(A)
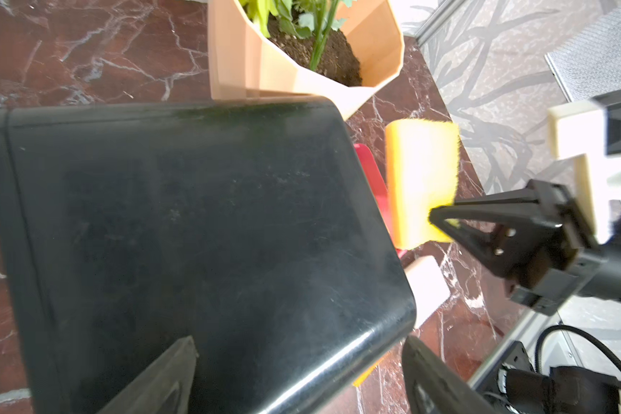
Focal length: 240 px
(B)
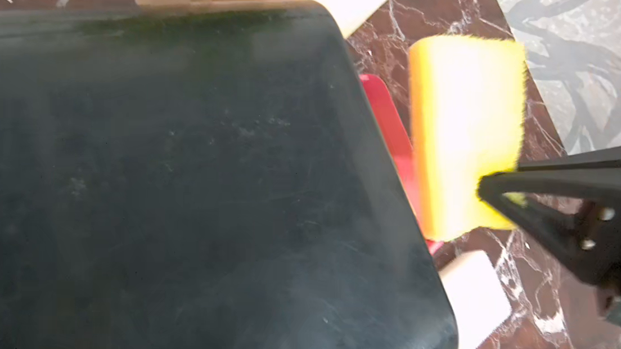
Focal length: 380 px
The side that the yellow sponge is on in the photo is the right.
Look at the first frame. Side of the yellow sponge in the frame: right.
